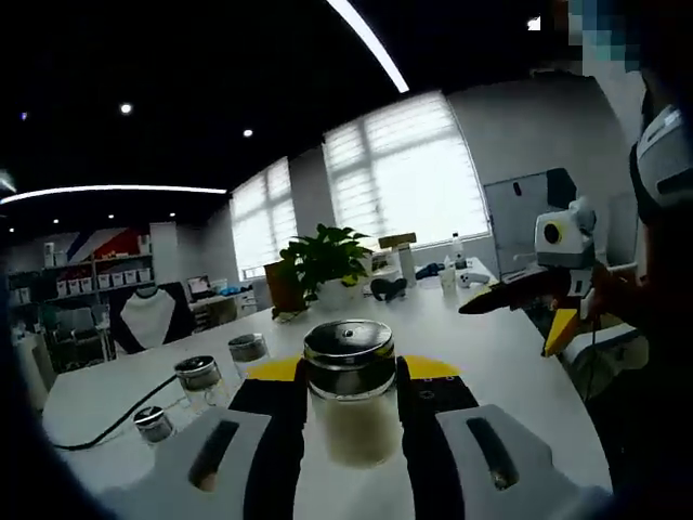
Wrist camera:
(1) Between the potted plant at 323,260 and the point at 391,213, which is at greater depth?
[A] the potted plant at 323,260
[B] the point at 391,213
Solution: [B]
(2) Say the depth of the point at 219,382.
[A] 39 cm
[B] 20 cm
Solution: [B]
(3) Work out whether the point at 389,106 or the point at 350,451 is the more distant one.
[A] the point at 389,106
[B] the point at 350,451
Solution: [A]
(4) Which one's further back, the point at 482,93 or the point at 426,274?
[A] the point at 482,93
[B] the point at 426,274
Solution: [A]
